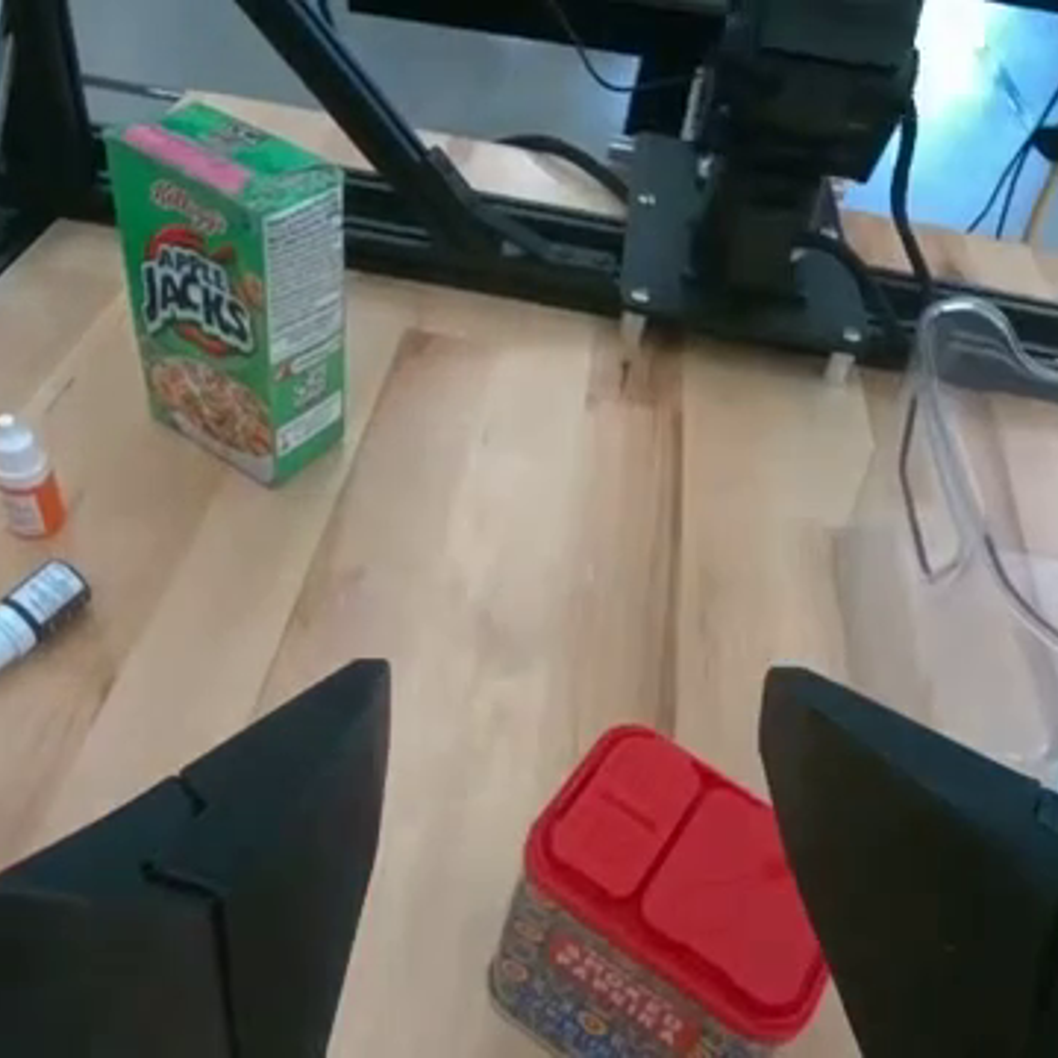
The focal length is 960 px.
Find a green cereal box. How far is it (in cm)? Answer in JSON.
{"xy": [230, 201], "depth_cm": 30.2}
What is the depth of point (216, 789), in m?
0.073
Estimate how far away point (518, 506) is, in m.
0.389
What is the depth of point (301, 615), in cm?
33.7
